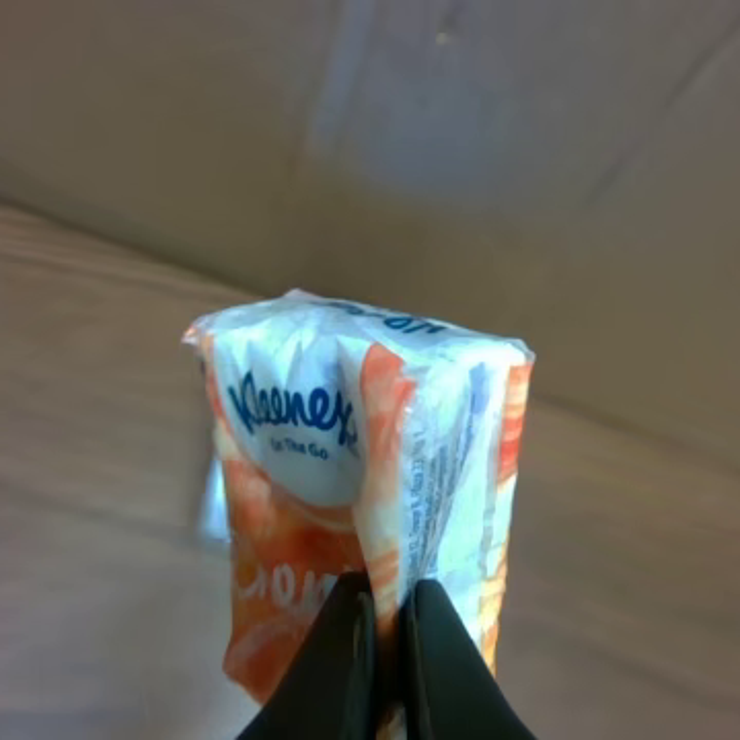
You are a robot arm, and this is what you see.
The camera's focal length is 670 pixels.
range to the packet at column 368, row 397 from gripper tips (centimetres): 3.2
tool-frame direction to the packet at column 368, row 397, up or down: up
